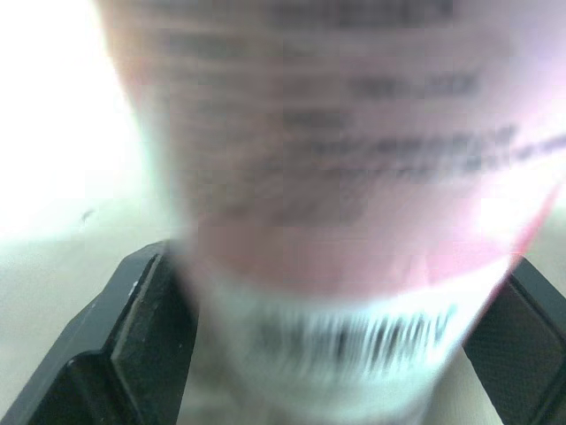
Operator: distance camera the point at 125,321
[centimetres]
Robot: 6.0 centimetres
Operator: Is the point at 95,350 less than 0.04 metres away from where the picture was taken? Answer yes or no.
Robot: no
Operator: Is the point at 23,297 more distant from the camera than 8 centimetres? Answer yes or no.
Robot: yes
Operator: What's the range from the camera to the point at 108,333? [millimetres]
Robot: 58 millimetres
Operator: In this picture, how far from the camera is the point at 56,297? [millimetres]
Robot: 103 millimetres
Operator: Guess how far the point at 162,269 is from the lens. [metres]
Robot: 0.070 metres
